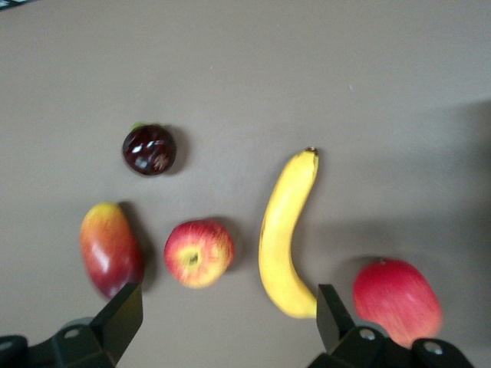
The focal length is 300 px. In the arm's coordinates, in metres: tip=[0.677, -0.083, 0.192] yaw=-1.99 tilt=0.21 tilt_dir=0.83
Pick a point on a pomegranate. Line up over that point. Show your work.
Pomegranate: at (397, 298)
Where the gripper would land: (267, 242)
Gap right in the picture ≈ 0.120 m
Gap up in the picture ≈ -0.042 m
Picture right, in the arm's axes = (cos(yaw), sin(yaw)) = (cos(-1.99), sin(-1.99)) = (-0.407, -0.913)
Picture up, in the arm's axes = (-sin(yaw), cos(yaw)) = (0.913, -0.407)
Move = gap right · picture right + gap up · picture up = 0.120 · (-0.407, -0.913) + (-0.042) · (0.913, -0.407) = (-0.087, -0.092) m
New position = tip + move = (0.677, -0.083) + (-0.087, -0.092) = (0.590, -0.175) m
Length of the move = √((-0.087)² + (-0.092)²) = 0.127 m
Lined up before moving (within 0.02 m)? 0.127 ≥ 0.02, so no
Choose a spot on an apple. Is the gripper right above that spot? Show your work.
Apple: at (198, 254)
Where the gripper would land: (267, 242)
Gap right in the picture ≈ -0.069 m
Gap up in the picture ≈ -0.009 m
Picture right, in the arm's axes = (cos(yaw), sin(yaw)) = (cos(-1.99), sin(-1.99)) = (-0.407, -0.913)
Picture up, in the arm's axes = (-sin(yaw), cos(yaw)) = (0.913, -0.407)
Move = gap right · picture right + gap up · picture up = -0.069 · (-0.407, -0.913) + (-0.009) · (0.913, -0.407) = (0.020, 0.067) m
New position = tip + move = (0.677, -0.083) + (0.020, 0.067) = (0.697, -0.016) m
Length of the move = √(0.020² + 0.067²) = 0.070 m
Lined up (within 0.02 m)? 0.070 ≥ 0.02, so no
